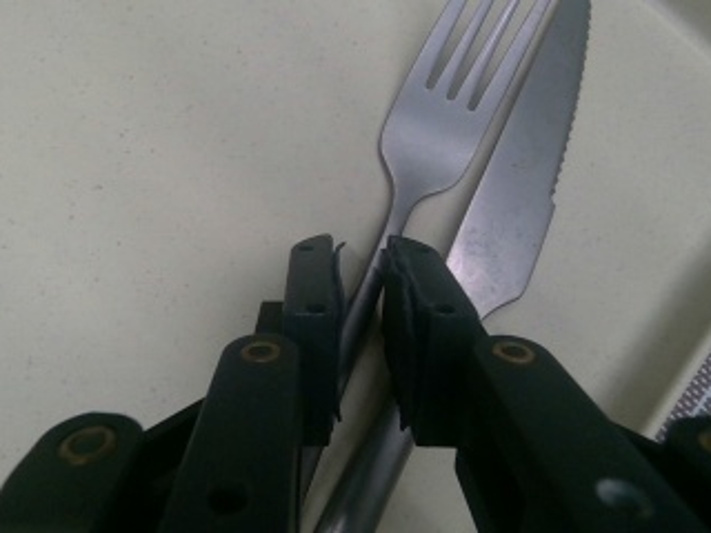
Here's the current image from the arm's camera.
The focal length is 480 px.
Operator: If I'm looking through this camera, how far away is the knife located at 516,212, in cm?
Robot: 12.1
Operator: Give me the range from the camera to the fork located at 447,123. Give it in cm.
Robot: 12.1
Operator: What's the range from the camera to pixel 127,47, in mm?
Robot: 110
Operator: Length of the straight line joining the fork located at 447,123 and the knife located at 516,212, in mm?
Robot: 28
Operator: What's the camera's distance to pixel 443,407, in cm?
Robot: 7.5
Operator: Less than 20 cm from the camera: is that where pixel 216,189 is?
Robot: Yes
